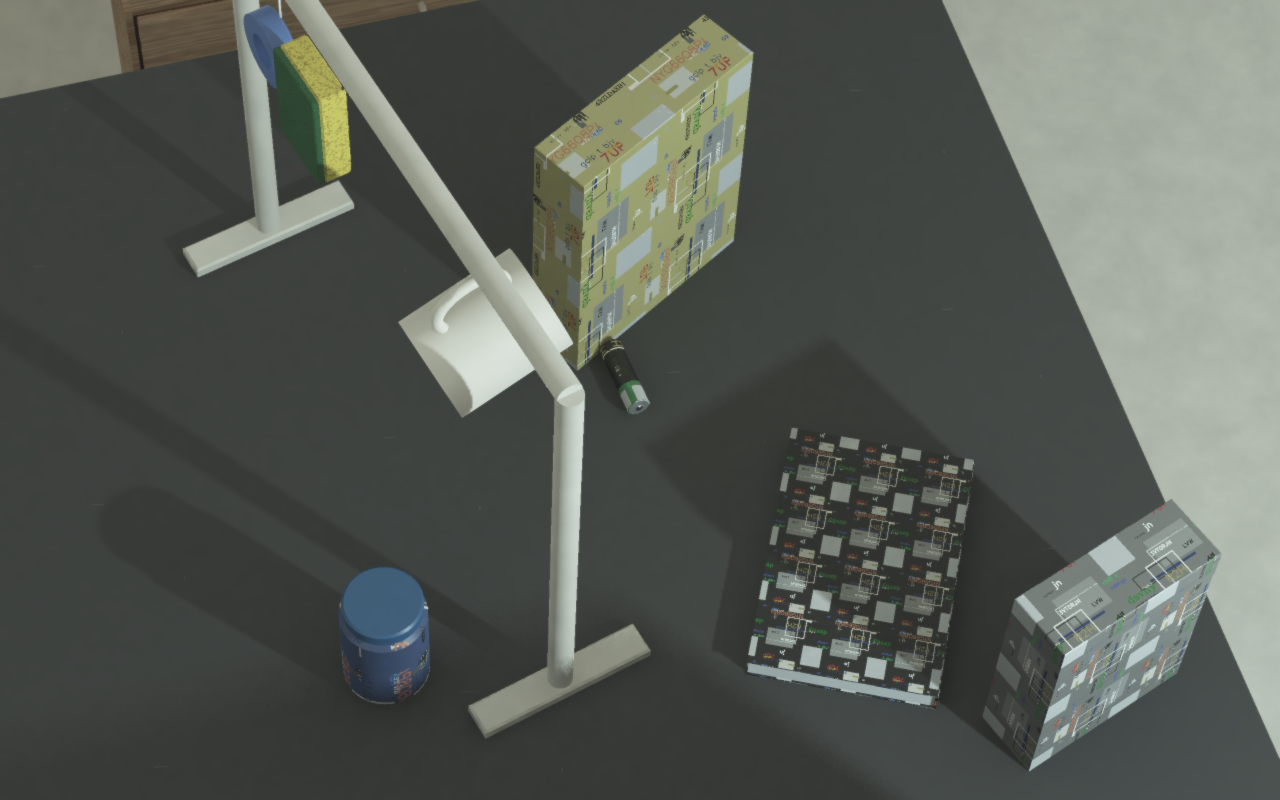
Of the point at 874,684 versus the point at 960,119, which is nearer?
the point at 874,684

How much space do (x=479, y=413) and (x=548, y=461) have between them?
0.259ft

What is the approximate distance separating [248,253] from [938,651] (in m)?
0.735

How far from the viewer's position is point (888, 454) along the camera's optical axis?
2832mm

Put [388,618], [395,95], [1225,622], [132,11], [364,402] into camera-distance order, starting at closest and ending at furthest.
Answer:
[388,618]
[364,402]
[395,95]
[132,11]
[1225,622]

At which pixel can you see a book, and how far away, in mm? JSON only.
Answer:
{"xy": [861, 568], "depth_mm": 2768}

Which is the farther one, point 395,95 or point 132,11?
point 132,11

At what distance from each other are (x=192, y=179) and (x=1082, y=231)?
149.6 centimetres

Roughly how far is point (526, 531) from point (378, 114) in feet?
1.594

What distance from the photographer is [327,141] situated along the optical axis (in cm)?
257.2

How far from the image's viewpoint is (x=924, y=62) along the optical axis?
309.9 centimetres

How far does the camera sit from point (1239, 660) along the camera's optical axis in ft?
12.437

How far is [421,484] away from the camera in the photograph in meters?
2.822

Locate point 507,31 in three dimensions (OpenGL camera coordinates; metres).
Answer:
(-0.128, 0.355, -3.101)

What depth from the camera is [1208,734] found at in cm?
271.8

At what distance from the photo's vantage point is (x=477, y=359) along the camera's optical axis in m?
2.450

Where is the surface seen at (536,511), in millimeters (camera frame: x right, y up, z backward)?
(-90, -97, -2812)

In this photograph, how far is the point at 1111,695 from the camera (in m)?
2.677
